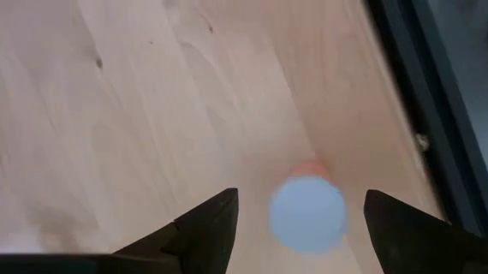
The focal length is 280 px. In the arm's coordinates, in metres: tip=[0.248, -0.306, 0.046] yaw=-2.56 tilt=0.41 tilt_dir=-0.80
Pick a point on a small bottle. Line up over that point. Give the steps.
Small bottle: at (306, 215)
Spot straight below the gripper: (301, 205)
Offset right in the picture ≈ 0.002 m
Offset up in the picture ≈ 0.000 m
Picture right, in the arm's axes = (cos(yaw), sin(yaw)) = (cos(-2.56), sin(-2.56)) = (-0.836, -0.549)
Picture up, in the arm's axes = (-sin(yaw), cos(yaw)) = (0.549, -0.836)
Move = offset right × picture right + offset up × picture up = 0.002 × (-0.836, -0.549) + 0.000 × (0.549, -0.836) = (-0.002, -0.001) m
Target = tip + move = (0.248, -0.306) + (-0.002, -0.001) = (0.246, -0.307) m
Distance to move = √((-0.002)² + (-0.001)²) = 0.002 m
Already lined up (within 0.02 m)? 0.002 < 0.02, so yes
